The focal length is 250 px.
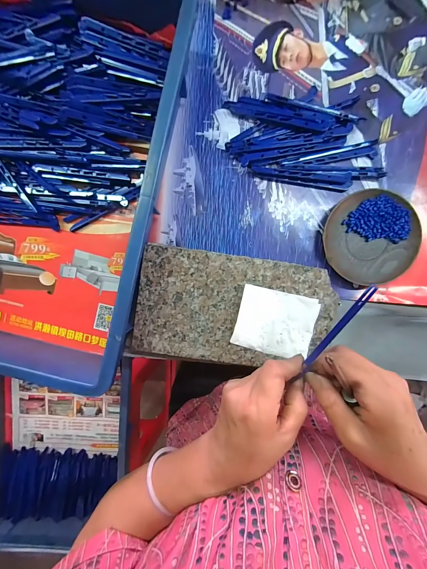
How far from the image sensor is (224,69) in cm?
32.8

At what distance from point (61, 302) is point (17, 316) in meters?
0.06

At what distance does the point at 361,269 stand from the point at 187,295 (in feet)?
0.72

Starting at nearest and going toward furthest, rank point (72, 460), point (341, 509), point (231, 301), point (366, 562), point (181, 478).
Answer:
point (366, 562)
point (341, 509)
point (181, 478)
point (231, 301)
point (72, 460)

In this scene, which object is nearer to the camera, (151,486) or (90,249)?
(151,486)

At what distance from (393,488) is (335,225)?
0.27 metres

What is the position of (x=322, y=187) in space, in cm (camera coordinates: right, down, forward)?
(14.0, -12.3, 32.5)

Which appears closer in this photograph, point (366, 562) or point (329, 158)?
point (366, 562)

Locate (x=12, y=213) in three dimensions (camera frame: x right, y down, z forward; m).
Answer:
(-0.260, -0.091, 0.327)

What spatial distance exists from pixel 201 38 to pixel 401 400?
448 mm

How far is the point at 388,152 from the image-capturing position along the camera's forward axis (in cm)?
32.6

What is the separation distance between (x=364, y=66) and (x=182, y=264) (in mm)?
337

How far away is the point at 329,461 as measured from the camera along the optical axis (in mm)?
228

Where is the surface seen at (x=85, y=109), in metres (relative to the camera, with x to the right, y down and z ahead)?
(-0.149, -0.203, 0.300)

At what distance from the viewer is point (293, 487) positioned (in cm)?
20.6

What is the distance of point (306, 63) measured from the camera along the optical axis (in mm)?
327

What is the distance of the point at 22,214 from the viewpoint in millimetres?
326

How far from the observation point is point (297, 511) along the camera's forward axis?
0.19 meters

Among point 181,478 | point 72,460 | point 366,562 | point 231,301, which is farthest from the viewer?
point 72,460

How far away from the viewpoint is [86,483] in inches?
19.24

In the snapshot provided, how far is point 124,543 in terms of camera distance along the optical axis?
9.16 inches

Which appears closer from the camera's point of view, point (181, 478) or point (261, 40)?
point (181, 478)

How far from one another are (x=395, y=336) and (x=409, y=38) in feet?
1.22
